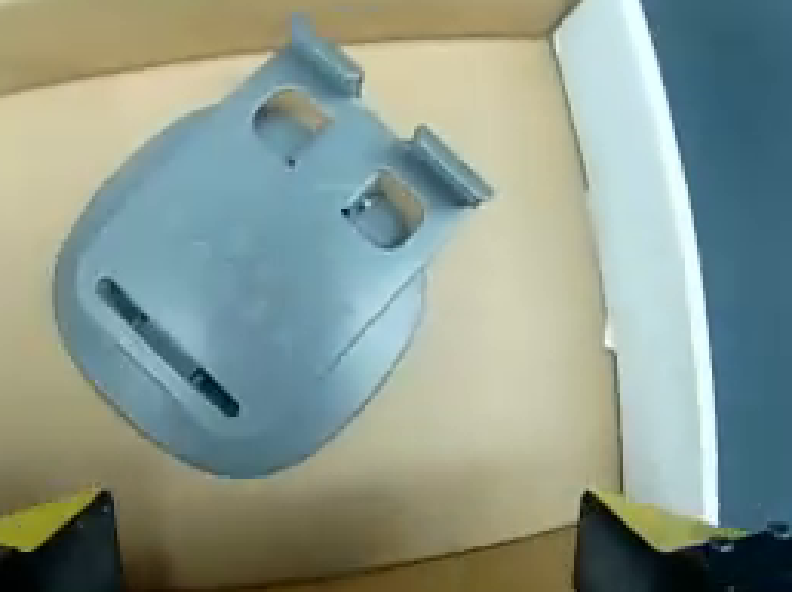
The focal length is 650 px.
Query: Is the width of the grey metal phone stand at column 247, row 292 shorter than 1.4 inches? Reply YES or NO.
Result: NO.
Query: The camera is staying still. Which way should the grey metal phone stand at column 247, row 292 move so it's centred from side to side in the photo?
Result: Right.
